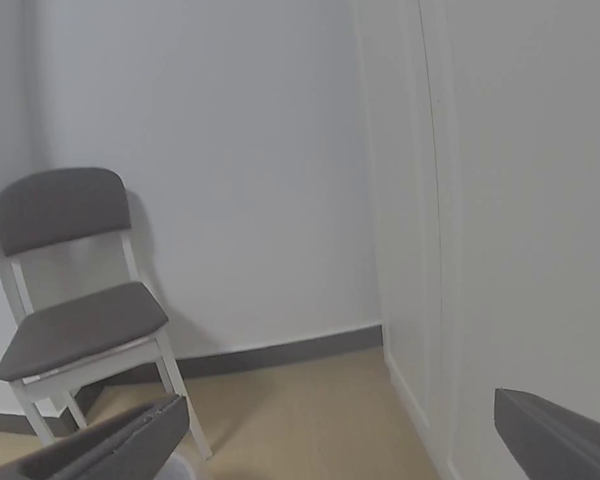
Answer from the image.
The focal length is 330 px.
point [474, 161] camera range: 13.9 inches.
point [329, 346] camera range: 47.0 inches.
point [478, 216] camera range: 14.4 inches.
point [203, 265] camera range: 42.9 inches.
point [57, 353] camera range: 23.0 inches.
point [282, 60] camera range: 37.3 inches.
